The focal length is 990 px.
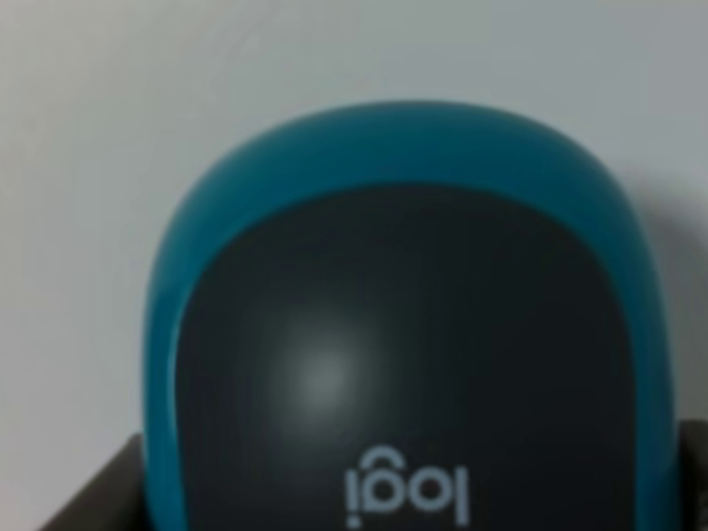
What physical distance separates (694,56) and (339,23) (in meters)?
0.05

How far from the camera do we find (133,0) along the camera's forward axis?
154 millimetres

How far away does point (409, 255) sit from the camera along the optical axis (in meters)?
0.10

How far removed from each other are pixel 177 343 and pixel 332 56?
0.216 feet

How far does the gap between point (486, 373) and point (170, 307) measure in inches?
1.32

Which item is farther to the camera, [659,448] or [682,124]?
[682,124]

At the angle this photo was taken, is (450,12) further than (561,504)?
Yes

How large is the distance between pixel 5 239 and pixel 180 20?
4.6 centimetres

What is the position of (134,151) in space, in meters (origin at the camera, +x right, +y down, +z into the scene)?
(-0.035, -0.018, 0.160)

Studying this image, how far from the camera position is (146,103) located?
0.517 feet

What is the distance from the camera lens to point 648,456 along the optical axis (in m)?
0.10

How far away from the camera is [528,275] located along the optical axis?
0.10 m

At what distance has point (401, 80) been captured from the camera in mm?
154

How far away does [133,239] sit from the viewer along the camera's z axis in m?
0.16

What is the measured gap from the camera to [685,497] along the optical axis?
120mm

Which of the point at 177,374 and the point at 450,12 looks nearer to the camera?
the point at 177,374

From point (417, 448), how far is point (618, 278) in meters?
0.03

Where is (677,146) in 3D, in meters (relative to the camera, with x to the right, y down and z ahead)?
(0.050, -0.018, 0.152)

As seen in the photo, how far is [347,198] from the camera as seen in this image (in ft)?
0.33

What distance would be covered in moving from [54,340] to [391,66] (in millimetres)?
72

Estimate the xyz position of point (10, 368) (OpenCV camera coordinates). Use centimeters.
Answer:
(-5.7, 1.7, 17.0)
